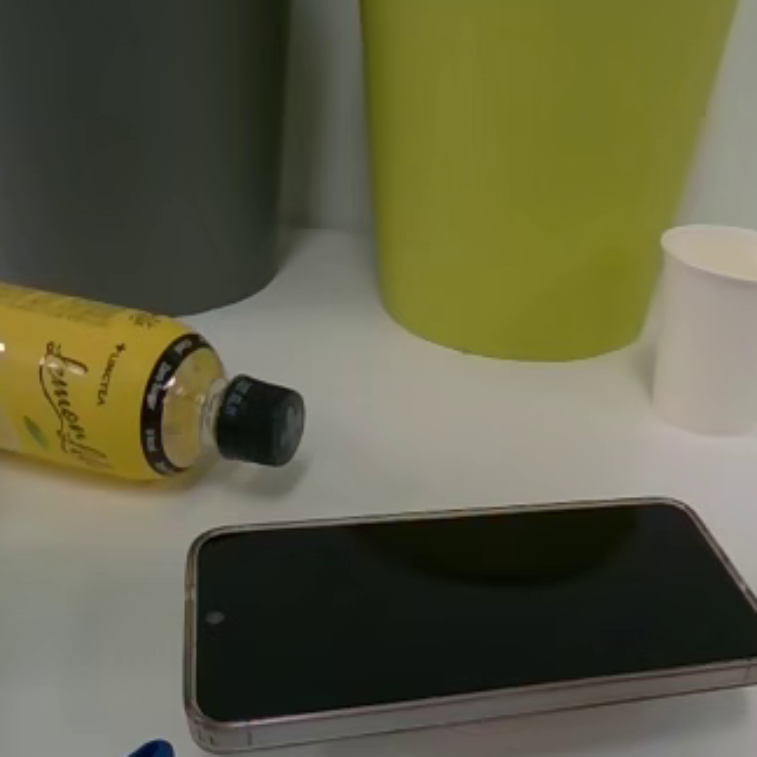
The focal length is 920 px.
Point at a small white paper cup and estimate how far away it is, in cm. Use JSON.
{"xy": [723, 311], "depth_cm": 39.5}
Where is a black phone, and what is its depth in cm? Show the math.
Position in the image: (286, 634)
Endpoints: (184, 643), (747, 592)
Size in the image = sqrt((747 - 184)^2 + (643 - 592)^2) = 565 px
Actual size: about 16.1 cm
Depth = focal length * actual size / size in the image = 920 * 16.1 / 565 = 26.2 cm
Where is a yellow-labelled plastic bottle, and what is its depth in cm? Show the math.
Position in the image: (132, 393)
Endpoints: (106, 472), (139, 311)
Size in the image = sqrt((139 - 106)^2 + (472 - 311)^2) = 164 px
Actual size: about 6.0 cm
Depth = focal length * actual size / size in the image = 920 * 6.0 / 164 = 33.7 cm
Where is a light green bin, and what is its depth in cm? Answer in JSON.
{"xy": [540, 61], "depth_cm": 39.4}
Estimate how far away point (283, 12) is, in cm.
45.9
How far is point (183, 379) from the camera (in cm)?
33.0
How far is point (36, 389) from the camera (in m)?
0.324
